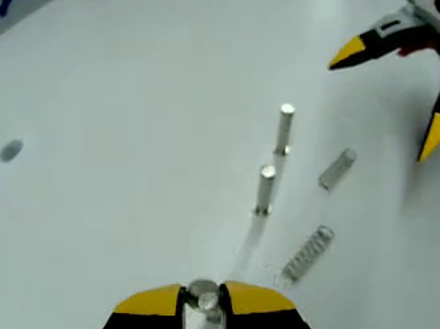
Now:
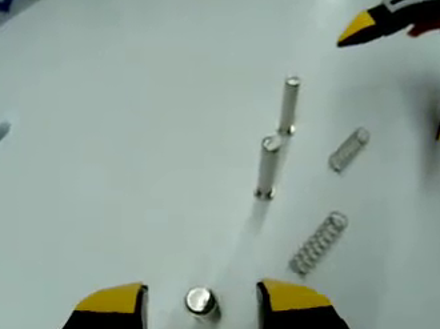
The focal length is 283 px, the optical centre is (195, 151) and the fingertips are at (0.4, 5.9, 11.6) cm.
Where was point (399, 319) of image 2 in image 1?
[379, 320]
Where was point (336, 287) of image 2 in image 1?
[323, 291]
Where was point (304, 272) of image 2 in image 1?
[296, 278]
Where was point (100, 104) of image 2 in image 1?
[110, 124]
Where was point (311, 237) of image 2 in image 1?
[302, 248]
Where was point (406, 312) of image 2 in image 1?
[385, 314]
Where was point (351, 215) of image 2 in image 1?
[337, 229]
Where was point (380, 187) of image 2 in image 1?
[365, 203]
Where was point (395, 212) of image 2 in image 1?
[377, 226]
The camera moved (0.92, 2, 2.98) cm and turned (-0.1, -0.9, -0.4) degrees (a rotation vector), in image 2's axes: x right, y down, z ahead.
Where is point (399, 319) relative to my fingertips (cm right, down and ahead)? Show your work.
In image 1: (379, 320)
Lens distortion: too large to triangulate
Depth by eye ≈ 13.1 cm
Right of the camera ≈ 14.0 cm
Down from the camera ≈ 11.5 cm
From the fingertips = (right, down, depth) - fingertips = (14.0, 11.5, 13.1) - (0.4, 5.9, 11.6) = (13.6, 5.6, 1.5) cm
Would closing now pinch that exact spot? no
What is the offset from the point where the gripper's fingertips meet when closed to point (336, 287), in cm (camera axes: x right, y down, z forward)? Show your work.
In image 1: (323, 291)
Lens distortion: too large to triangulate
Depth by eye ≈ 15.9 cm
Right of the camera ≈ 9.6 cm
Down from the camera ≈ 9.2 cm
From the fingertips = (right, down, depth) - fingertips = (9.6, 9.2, 15.9) - (0.4, 5.9, 11.6) = (9.2, 3.3, 4.3) cm
Would closing now pinch that exact spot? no
